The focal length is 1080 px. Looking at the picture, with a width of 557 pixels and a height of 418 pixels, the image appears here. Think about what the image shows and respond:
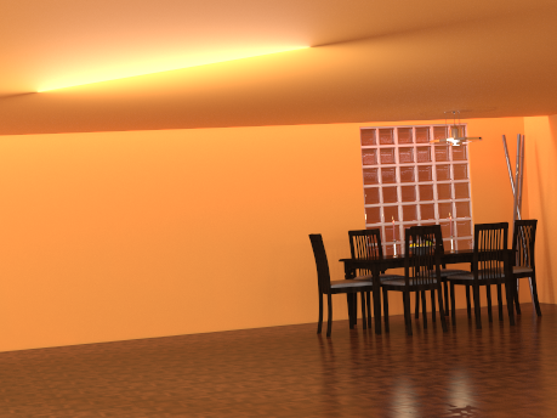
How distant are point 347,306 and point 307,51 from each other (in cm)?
396

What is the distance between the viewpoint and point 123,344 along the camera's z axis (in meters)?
8.68

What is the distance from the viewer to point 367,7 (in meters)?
4.19

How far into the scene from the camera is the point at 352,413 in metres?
4.98

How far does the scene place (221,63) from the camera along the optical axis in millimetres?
5386

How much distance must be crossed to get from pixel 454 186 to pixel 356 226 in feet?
3.44

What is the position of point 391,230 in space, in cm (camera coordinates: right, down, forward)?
(103, 20, 980)

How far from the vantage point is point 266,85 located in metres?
6.36

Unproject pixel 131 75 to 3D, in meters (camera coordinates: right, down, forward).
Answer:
(-0.76, -0.69, 5.61)

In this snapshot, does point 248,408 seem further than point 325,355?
No

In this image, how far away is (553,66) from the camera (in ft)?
20.7

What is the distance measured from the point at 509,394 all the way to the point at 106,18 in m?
2.67

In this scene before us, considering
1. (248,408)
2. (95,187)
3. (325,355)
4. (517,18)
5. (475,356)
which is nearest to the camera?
(517,18)

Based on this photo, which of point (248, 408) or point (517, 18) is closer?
point (517, 18)

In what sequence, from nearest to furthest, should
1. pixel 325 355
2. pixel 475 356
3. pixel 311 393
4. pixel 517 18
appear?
1. pixel 517 18
2. pixel 311 393
3. pixel 475 356
4. pixel 325 355

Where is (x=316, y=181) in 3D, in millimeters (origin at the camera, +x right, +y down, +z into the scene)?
(334, -240, 9577)

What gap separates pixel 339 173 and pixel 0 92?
427 centimetres

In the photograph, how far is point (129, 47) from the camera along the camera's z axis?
475 cm

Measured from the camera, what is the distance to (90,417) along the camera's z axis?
17.5 ft

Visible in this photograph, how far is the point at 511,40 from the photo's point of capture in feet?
17.2

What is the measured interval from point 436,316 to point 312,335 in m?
1.46

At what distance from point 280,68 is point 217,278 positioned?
387 centimetres
